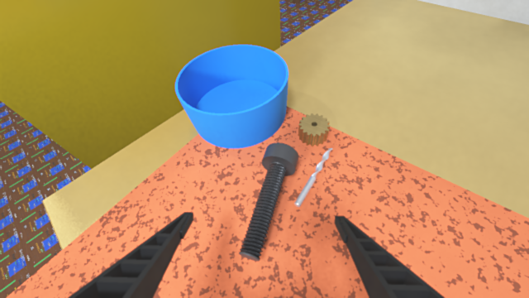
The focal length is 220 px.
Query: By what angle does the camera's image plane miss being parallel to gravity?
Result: 53°
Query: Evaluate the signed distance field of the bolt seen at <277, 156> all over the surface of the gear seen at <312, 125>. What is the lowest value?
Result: 3.1 cm
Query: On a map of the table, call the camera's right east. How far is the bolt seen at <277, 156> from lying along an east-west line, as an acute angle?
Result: 73°
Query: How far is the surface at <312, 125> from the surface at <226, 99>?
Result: 13.6 cm
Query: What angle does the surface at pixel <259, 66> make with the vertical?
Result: 3°
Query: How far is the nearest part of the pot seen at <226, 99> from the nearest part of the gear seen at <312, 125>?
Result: 2.4 cm
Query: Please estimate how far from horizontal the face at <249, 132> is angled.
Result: 87°
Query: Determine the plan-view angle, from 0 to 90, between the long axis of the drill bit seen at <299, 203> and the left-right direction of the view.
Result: 57°
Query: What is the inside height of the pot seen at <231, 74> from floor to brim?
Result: 5.5 cm
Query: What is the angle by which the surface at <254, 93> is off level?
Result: 0°
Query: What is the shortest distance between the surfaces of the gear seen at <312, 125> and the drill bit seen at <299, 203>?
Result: 1.0 cm
